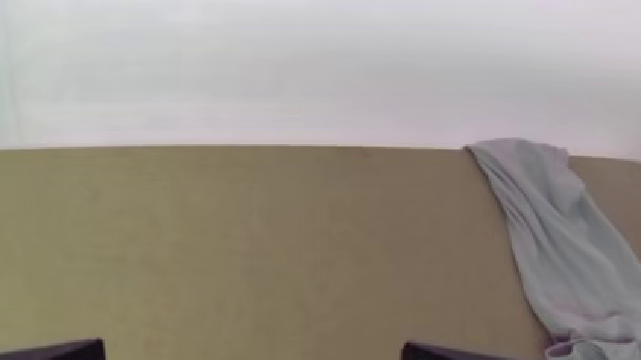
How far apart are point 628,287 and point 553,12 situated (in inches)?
13.99

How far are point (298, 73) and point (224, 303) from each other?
26.6cm

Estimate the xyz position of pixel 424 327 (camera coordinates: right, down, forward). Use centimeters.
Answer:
(10.0, 13.7, 47.7)

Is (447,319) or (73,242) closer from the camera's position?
(73,242)

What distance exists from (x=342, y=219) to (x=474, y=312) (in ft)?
0.547

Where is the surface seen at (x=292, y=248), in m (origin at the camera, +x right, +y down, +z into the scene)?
(-0.026, 0.065, 0.497)

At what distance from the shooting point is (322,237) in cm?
51.6

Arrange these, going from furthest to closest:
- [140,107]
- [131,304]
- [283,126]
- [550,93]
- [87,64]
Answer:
[550,93] → [283,126] → [140,107] → [87,64] → [131,304]

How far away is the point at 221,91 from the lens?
55.5 centimetres

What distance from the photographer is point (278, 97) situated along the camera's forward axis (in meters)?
0.583

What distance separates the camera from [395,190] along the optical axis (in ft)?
1.948

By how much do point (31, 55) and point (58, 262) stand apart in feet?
0.669

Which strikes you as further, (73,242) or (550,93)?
(550,93)

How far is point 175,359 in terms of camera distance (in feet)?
1.269

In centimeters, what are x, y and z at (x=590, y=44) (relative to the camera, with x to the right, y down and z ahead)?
(39.1, -19.8, 66.9)

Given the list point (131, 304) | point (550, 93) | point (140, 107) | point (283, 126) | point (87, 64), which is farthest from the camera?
point (550, 93)

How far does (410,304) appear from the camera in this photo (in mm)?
490

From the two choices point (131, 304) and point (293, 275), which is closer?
point (131, 304)

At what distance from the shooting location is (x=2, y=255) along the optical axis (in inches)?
15.63

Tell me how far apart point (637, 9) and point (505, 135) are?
0.291 meters

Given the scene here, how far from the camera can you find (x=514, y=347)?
48.7cm

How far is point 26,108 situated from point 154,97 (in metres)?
0.138

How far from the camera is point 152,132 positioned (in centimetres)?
56.1
